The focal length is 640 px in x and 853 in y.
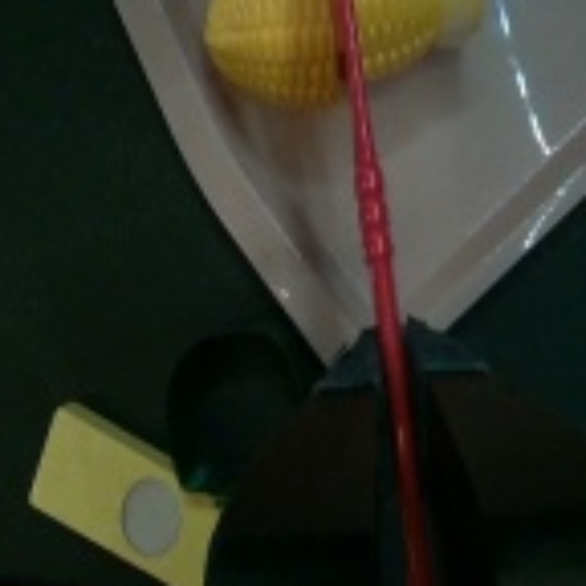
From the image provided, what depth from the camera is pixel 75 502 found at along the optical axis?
0.210 metres

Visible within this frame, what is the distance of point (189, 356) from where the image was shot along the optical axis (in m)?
0.207

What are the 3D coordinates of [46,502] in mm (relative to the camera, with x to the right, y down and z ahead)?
(-76, 49, 211)

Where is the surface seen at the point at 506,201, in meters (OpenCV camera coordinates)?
(0.069, -0.022, 0.202)

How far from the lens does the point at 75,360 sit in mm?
219

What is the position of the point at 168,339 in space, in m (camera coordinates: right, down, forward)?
(-0.040, 0.011, 0.215)

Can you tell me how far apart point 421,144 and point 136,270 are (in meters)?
0.098

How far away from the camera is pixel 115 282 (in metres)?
0.218

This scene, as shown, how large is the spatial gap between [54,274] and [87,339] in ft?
0.064

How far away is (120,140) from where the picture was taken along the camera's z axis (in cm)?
21.8

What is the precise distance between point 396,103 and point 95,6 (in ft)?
0.338

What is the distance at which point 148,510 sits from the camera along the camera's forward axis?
207 mm

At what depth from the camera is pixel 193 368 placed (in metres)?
0.209

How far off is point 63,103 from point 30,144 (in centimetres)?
1.5

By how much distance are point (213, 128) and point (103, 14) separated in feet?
0.177

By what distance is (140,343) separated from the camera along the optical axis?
0.710ft

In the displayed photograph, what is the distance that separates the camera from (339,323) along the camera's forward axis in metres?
0.194
